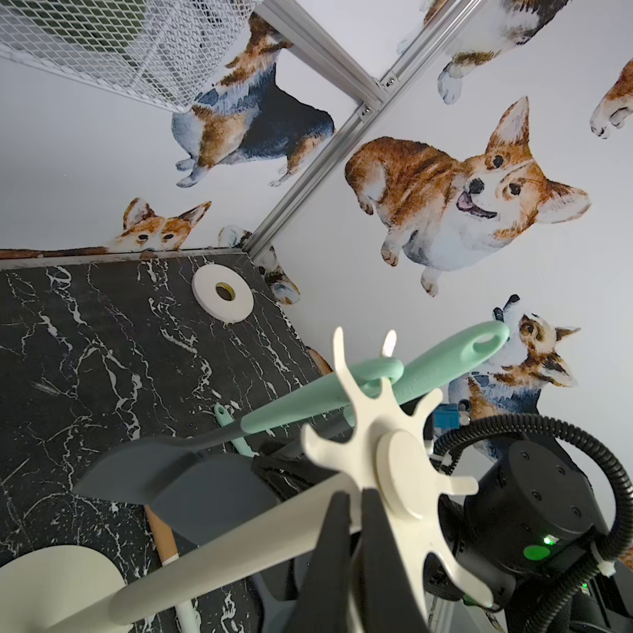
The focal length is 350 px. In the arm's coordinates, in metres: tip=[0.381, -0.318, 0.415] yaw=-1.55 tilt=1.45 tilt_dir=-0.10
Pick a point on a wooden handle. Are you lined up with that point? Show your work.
Wooden handle: at (165, 546)
Where the gripper would land if lowered straight down: below the picture
Gap right in the picture ~ 0.082 m
Gap up in the picture ~ 0.117 m
Picture right, in the arm's axes = (cos(yaw), sin(yaw)) = (cos(-1.55), sin(-1.55)) = (0.021, -1.000)
Picture up, in the arm's axes = (-sin(yaw), cos(yaw)) = (1.000, 0.021)
Move = gap right * picture right + gap up * picture up = 0.082 * (0.021, -1.000) + 0.117 * (1.000, 0.021) = (0.119, -0.080) m
New position = tip + move = (0.381, -0.318) + (0.119, -0.080) = (0.500, -0.398) m
Length of the move = sqrt(0.119**2 + (-0.080)**2) = 0.143 m
Lined up (within 0.02 m)? 0.143 >= 0.02, so no
